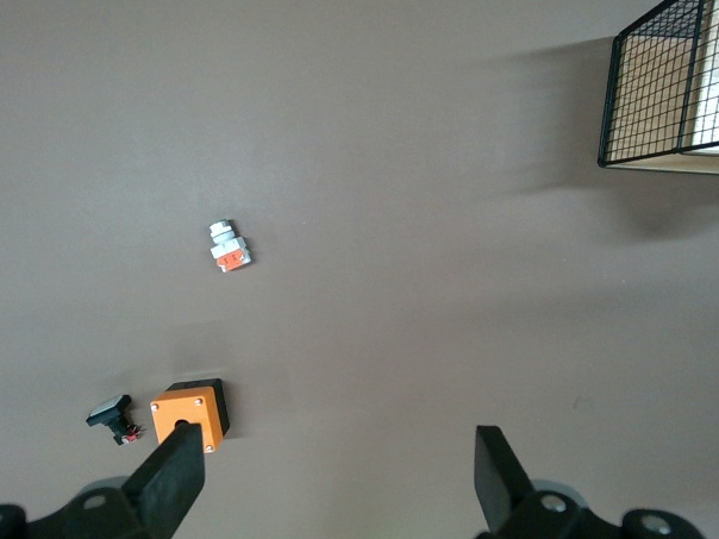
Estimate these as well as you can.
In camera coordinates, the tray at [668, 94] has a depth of 45.9 centimeters.
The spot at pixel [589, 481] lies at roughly 64.2 centimeters from the camera.
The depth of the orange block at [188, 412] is 58.0 centimeters.
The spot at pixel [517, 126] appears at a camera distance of 57.9 centimeters.
